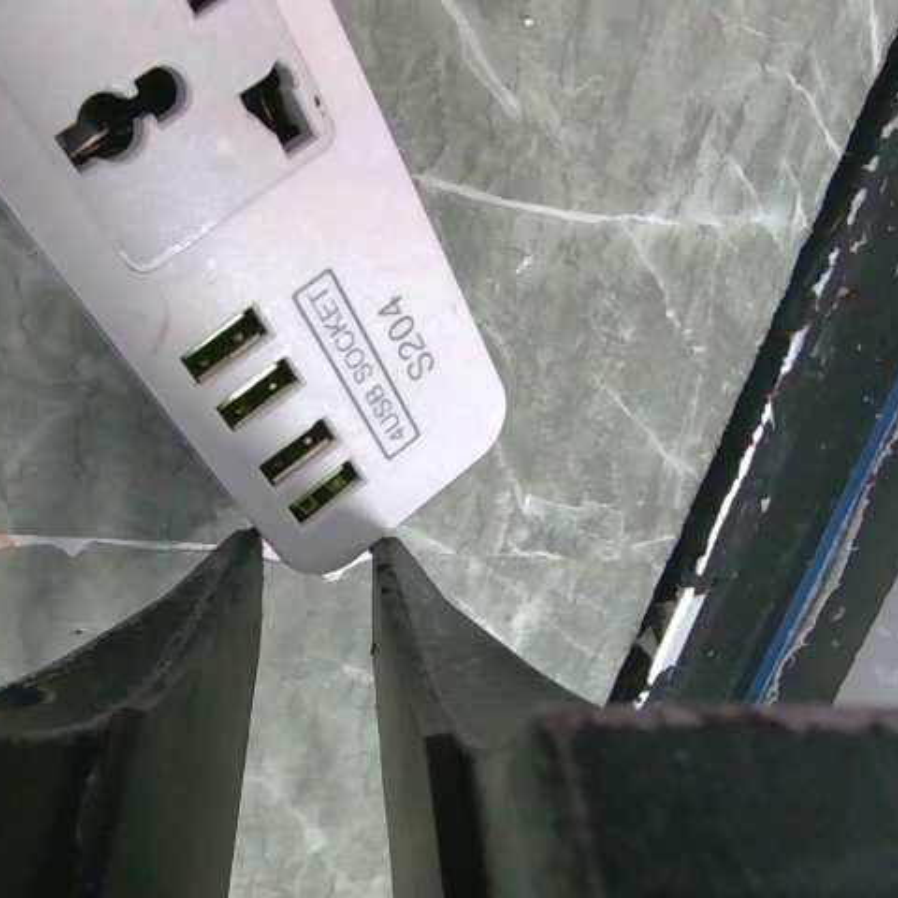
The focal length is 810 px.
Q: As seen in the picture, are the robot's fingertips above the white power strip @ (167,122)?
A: no
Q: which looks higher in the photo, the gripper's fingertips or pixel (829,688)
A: the gripper's fingertips
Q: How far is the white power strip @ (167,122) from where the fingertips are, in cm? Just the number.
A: 7.9
